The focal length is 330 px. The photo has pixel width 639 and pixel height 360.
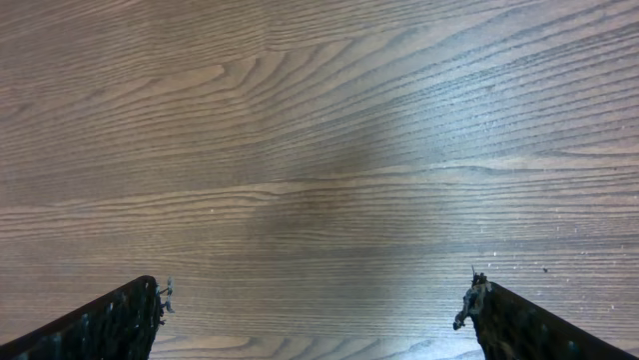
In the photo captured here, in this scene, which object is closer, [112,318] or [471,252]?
[112,318]

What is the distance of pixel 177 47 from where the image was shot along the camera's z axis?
333 millimetres

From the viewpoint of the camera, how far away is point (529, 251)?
0.906 ft

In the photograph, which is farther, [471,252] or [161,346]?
[161,346]

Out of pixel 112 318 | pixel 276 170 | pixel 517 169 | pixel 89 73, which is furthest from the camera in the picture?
pixel 89 73

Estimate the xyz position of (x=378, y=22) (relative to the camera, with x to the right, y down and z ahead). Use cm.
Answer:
(5.2, -14.0, 28.7)

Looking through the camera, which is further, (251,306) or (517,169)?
(251,306)

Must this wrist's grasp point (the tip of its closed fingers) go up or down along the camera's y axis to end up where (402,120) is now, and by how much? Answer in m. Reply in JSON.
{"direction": "up", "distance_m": 0.087}

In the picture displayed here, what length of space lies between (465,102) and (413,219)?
0.11 m

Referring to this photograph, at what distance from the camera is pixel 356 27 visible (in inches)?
11.49

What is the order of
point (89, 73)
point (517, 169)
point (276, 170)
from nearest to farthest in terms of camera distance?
point (517, 169)
point (276, 170)
point (89, 73)

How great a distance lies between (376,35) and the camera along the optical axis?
28.9 cm

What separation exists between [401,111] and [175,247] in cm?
27.5

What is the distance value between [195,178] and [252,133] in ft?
0.26

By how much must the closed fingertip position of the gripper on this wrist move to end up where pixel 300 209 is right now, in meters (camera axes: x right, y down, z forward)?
(-0.019, -0.006, 0.223)

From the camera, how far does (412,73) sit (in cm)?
28.5

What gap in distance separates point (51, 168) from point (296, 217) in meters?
0.31

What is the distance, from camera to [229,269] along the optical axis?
0.34 m

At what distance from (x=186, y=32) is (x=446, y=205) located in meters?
0.31

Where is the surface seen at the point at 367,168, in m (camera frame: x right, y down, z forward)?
(0.044, -0.011, 0.300)

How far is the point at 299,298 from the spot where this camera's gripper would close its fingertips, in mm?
248

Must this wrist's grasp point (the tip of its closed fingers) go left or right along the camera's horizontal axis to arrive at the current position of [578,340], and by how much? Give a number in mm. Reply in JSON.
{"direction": "right", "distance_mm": 50}

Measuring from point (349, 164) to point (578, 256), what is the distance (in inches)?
8.13

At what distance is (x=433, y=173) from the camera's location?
0.29 metres

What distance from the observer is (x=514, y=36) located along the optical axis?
0.26 metres

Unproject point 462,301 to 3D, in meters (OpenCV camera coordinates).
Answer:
(0.129, 0.109, 0.292)

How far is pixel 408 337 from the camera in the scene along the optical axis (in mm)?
306
